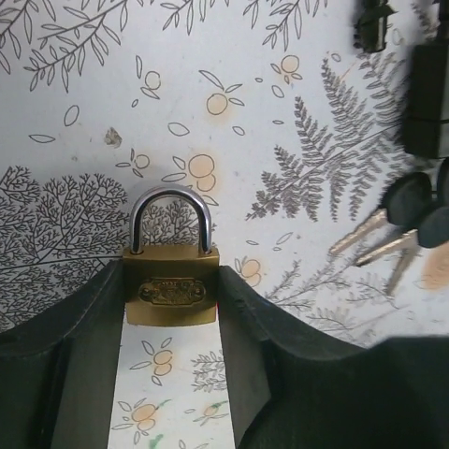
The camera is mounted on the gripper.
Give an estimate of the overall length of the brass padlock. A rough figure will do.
6 cm
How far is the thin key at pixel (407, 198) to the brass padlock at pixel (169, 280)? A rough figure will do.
14 cm
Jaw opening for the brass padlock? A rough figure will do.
4 cm
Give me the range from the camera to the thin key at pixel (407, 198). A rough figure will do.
19 cm
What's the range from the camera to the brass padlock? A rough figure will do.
14 cm
